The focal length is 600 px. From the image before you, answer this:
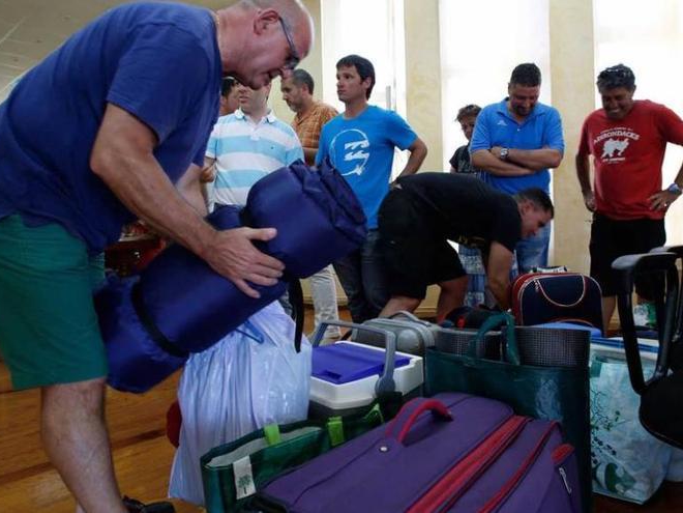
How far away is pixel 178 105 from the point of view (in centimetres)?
99

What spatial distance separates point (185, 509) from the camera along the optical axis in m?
1.51

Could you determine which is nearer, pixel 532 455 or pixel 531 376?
pixel 532 455

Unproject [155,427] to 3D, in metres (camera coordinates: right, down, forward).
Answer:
(-0.64, 0.59, 2.13)

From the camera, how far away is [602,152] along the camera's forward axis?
2784 mm

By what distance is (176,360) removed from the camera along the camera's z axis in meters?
1.08

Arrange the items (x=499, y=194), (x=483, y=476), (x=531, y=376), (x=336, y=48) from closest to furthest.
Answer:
1. (x=483, y=476)
2. (x=531, y=376)
3. (x=499, y=194)
4. (x=336, y=48)

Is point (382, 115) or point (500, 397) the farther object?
point (382, 115)

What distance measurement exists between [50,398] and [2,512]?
2.29 ft

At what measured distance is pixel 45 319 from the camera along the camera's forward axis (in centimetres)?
102

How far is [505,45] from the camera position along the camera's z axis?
13.1 feet

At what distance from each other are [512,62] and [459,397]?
10.7ft

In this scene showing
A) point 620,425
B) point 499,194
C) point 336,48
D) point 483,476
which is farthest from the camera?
point 336,48

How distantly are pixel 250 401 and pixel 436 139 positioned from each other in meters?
3.15

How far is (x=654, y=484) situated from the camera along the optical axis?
1425mm

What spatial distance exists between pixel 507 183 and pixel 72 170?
7.53 ft

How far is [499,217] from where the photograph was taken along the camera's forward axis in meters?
2.10

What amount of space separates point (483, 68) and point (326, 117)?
4.62ft

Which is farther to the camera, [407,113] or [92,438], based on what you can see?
[407,113]

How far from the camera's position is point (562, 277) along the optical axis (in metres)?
2.04

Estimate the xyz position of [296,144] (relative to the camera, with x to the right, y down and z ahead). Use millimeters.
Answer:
(-194, -486, 2645)

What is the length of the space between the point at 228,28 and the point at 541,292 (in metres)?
1.38

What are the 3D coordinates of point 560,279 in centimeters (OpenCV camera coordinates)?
(75, 8, 203)
